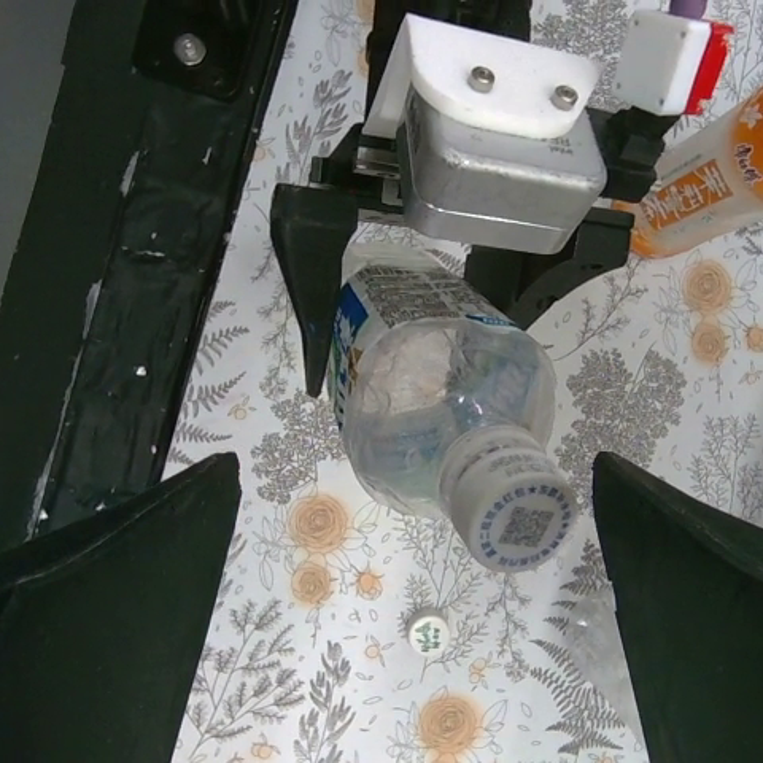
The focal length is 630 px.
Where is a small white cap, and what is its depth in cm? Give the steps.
Location: (426, 633)
Edge pixels: (428, 609), (428, 655)
Apparent span = 655 - 609 = 46 px
Real span ≈ 3.0 cm
Depth = focal length * real span / apparent span = 630 * 3.0 / 46 = 41.1 cm
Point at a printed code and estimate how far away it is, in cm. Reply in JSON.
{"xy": [523, 512], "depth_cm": 14.8}
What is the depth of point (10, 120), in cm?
39.6
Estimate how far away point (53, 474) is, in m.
0.405
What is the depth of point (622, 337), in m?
0.449
